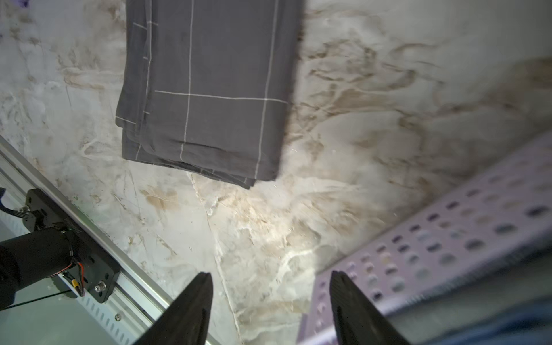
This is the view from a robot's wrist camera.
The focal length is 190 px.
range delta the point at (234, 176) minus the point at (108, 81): -51 mm.
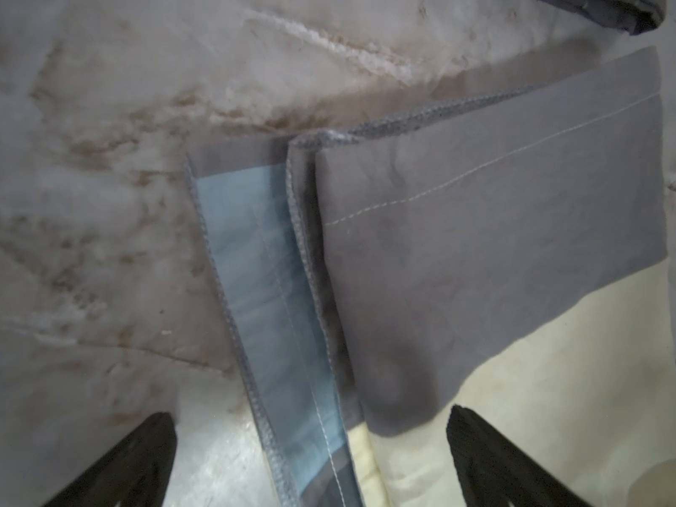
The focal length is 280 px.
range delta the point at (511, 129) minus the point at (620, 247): -32 mm.
